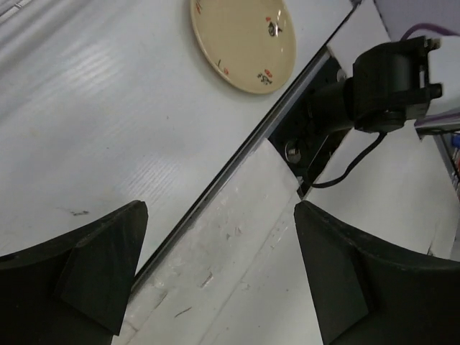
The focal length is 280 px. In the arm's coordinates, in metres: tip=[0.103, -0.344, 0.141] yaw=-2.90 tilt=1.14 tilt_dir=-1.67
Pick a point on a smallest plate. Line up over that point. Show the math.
Smallest plate: pixel (246, 37)
Going straight down, the gripper lands at: (142, 211)
Gap right in the picture ≈ 0.114 m
Gap up in the picture ≈ 0.210 m
Picture right, in the arm's axes = (cos(yaw), sin(yaw)) = (cos(-2.90), sin(-2.90)) = (-0.971, -0.239)
Picture up, in the arm's axes = (-sin(yaw), cos(yaw)) = (0.239, -0.971)
Move = gap right * picture right + gap up * picture up = 0.114 * (-0.971, -0.239) + 0.210 * (0.239, -0.971) = (-0.061, -0.231) m
Goal = tip + move = (0.103, -0.344) + (-0.061, -0.231) = (0.042, -0.575) m
Length of the move = sqrt((-0.061)^2 + (-0.231)^2) = 0.239 m
Lined up to begin with (within 0.02 m)? 0.239 >= 0.02, so no
